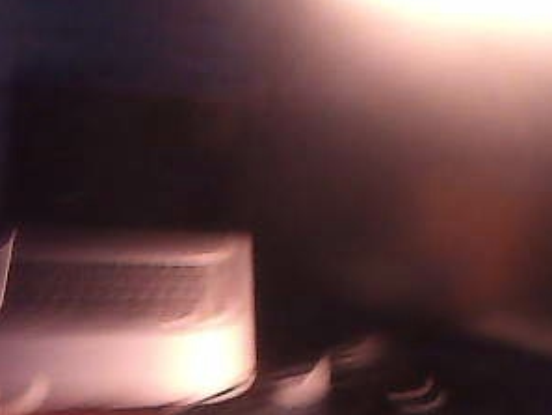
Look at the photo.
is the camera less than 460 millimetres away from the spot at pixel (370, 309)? no
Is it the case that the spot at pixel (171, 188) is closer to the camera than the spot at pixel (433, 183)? no
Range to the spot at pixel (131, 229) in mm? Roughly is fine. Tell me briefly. Around 1068 millimetres.
